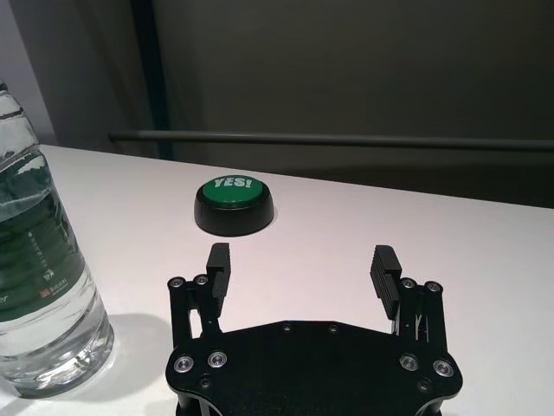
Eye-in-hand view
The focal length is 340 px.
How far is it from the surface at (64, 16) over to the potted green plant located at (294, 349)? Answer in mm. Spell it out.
Can't see any potted green plant.
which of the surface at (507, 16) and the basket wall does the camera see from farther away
Can't see any basket wall.
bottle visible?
Yes.
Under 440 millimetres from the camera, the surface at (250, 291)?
Yes.
